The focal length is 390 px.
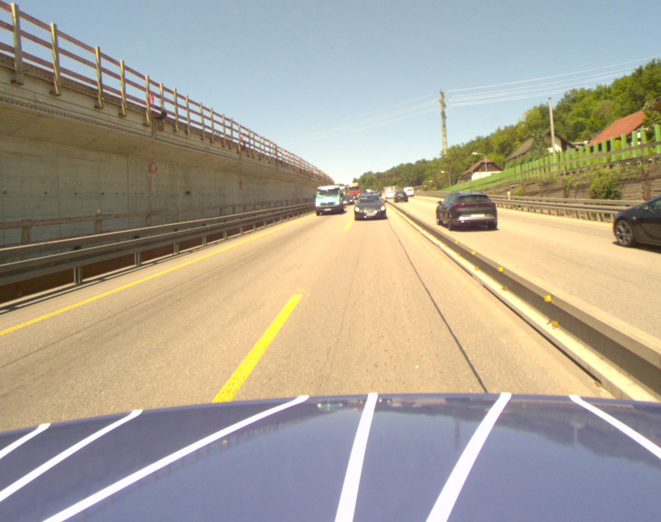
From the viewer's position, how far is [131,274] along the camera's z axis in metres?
10.1

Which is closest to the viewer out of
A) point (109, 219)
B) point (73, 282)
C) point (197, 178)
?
point (73, 282)

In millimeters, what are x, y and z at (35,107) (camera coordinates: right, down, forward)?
(-7243, -3868, 10130)

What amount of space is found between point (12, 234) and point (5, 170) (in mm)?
2543

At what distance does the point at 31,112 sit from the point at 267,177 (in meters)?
24.4

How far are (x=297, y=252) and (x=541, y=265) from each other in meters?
6.66

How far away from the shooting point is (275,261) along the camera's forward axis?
1055cm

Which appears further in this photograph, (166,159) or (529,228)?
(166,159)

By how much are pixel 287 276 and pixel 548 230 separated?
35.5 feet

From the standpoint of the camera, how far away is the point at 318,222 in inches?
921

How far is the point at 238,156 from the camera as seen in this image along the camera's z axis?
2443 centimetres

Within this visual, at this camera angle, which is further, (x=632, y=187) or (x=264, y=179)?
(x=264, y=179)

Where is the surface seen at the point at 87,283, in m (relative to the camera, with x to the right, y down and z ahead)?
(-5.45, 0.42, 9.86)

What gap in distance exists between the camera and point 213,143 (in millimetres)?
20220

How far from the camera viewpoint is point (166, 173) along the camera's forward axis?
18.1m

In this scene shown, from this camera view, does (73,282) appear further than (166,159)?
No

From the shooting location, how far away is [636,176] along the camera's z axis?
14.3 metres

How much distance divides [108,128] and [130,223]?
4105 mm

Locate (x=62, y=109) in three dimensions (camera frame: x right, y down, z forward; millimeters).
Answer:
(-7141, -4132, 10928)

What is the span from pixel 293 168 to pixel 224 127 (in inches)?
733

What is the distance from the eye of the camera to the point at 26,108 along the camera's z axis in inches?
389

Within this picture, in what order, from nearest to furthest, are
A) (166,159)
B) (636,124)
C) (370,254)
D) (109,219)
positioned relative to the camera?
(370,254) < (109,219) < (166,159) < (636,124)

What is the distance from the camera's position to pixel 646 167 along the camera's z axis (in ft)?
45.1
